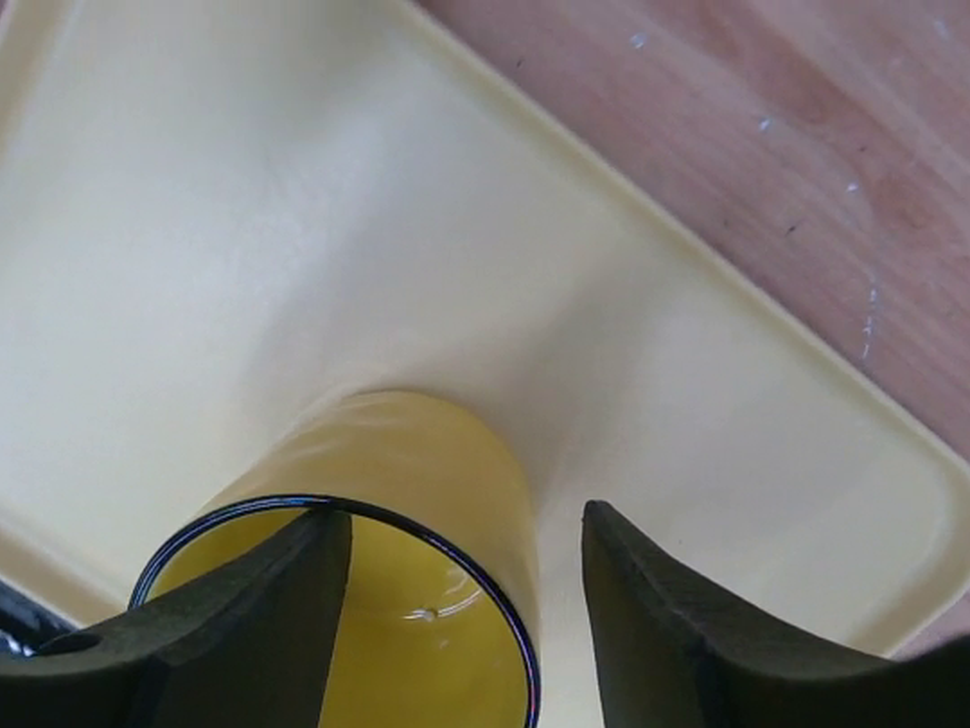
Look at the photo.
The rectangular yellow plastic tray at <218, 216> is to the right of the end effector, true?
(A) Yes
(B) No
(B)
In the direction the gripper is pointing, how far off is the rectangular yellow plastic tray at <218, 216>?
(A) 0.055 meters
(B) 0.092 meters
(B)
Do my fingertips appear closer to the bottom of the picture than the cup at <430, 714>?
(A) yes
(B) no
(B)
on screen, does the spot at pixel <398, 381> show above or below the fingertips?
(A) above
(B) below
(A)
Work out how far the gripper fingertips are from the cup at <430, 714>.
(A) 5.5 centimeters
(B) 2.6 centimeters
(A)
